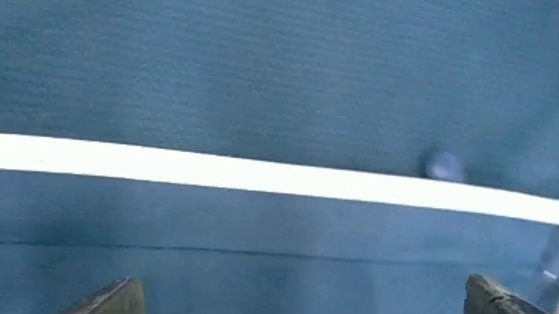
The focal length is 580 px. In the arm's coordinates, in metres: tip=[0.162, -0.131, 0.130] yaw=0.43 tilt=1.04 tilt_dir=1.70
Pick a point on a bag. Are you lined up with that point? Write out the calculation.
Bag: at (281, 91)
Where the gripper would land if it went straight down: (246, 290)
Error right in the picture ~ 0.006 m
Error up in the picture ~ 0.062 m
Picture right, in the arm's axes = (cos(yaw), sin(yaw)) = (cos(0.43), sin(0.43)) = (0.909, 0.417)
Picture up, in the arm's axes = (-sin(yaw), cos(yaw)) = (-0.417, 0.909)
Move = error right * picture right + error up * picture up = 0.006 * (0.909, 0.417) + 0.062 * (-0.417, 0.909) = (-0.020, 0.059) m
Goal = tip + move = (0.162, -0.131) + (-0.020, 0.059) = (0.142, -0.072) m
Length of the move = sqrt((-0.020)**2 + 0.059**2) = 0.062 m
Lined up (within 0.02 m)? 0.062 >= 0.02, so no
